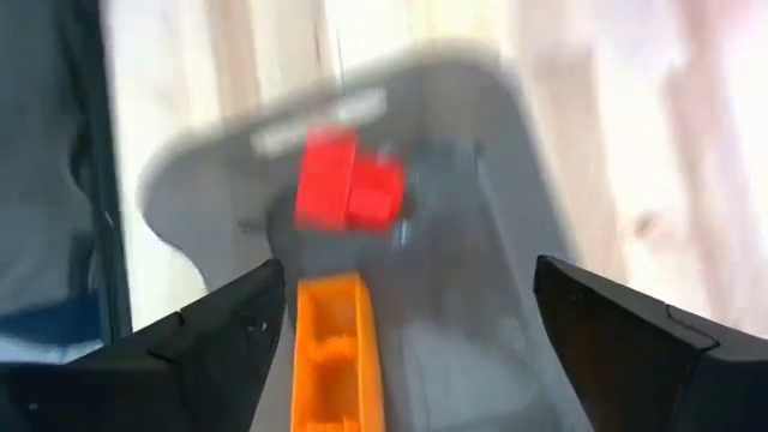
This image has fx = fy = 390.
What's the grasp width for the red brick at <349, 180> in centimetres? 3.9 cm
Which is further off, the red brick at <349, 180> or the orange brick at <337, 353>? the orange brick
